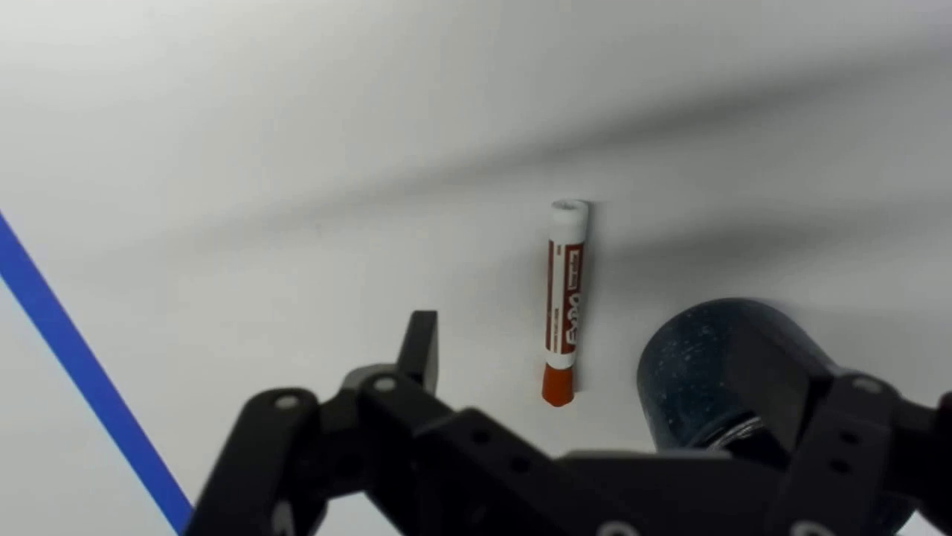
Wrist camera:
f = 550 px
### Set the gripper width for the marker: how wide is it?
1.9 centimetres

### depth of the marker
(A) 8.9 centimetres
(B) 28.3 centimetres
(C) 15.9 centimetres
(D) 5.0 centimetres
(B) 28.3 centimetres

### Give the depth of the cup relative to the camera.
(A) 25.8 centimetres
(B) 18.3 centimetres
(A) 25.8 centimetres

